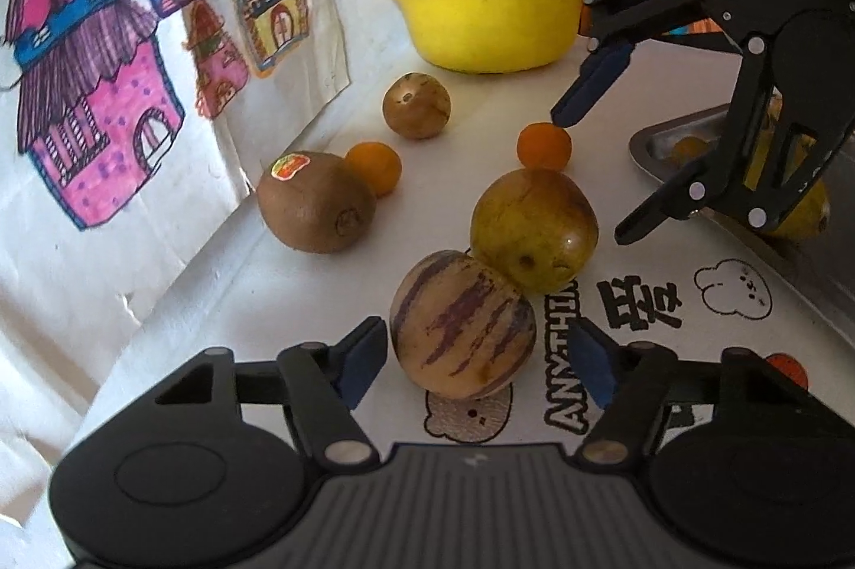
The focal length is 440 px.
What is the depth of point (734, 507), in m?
0.040
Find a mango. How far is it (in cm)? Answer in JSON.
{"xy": [533, 231], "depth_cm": 15.4}
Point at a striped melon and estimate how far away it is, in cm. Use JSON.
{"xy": [462, 325], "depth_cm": 12.6}
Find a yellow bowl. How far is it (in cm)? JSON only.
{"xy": [490, 28], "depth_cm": 34.4}
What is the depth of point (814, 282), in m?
0.172
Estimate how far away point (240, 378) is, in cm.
8.1
